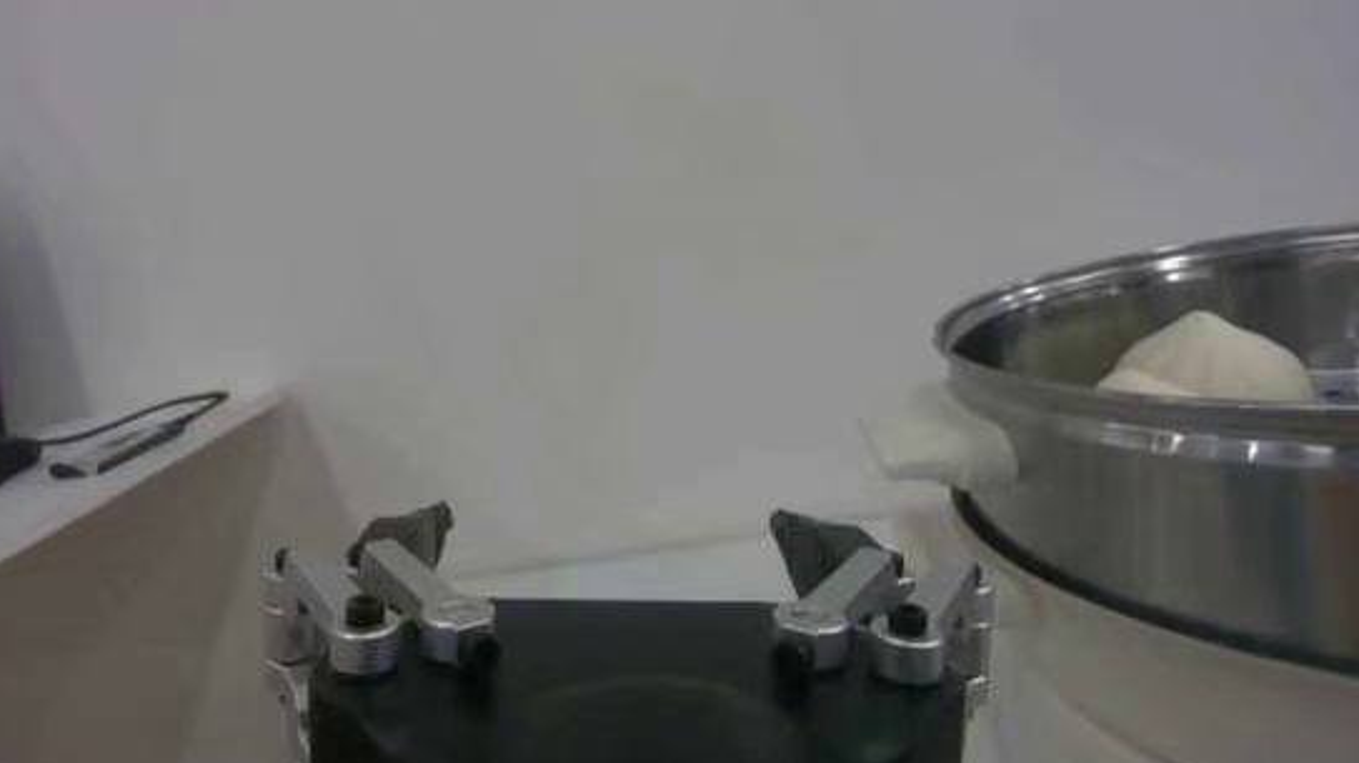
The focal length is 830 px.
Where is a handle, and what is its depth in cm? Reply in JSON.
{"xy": [937, 444], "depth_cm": 30.7}
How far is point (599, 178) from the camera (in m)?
0.68
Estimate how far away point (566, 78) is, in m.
0.67
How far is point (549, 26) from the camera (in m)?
0.66
